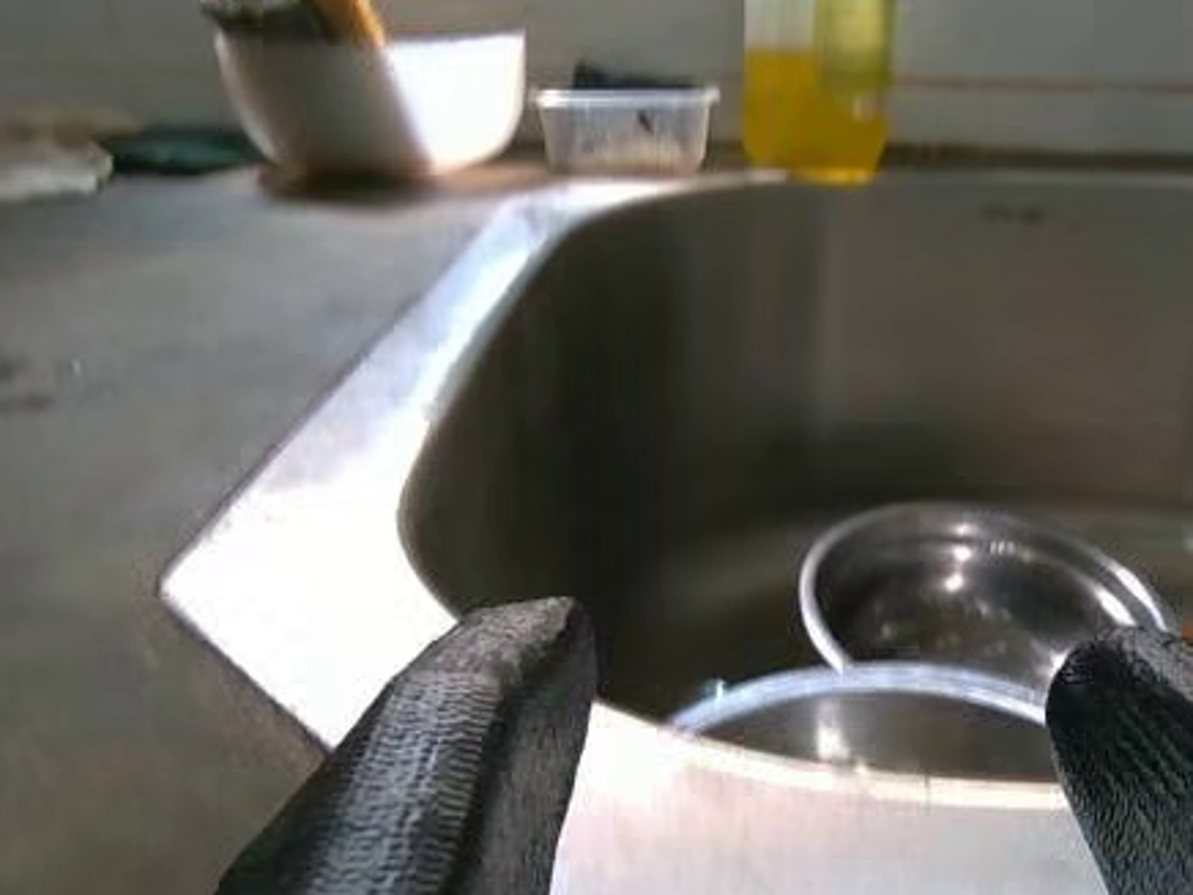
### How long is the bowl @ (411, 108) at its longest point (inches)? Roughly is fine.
5

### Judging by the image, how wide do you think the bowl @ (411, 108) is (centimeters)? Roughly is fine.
5

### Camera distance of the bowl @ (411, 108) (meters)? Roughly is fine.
0.46

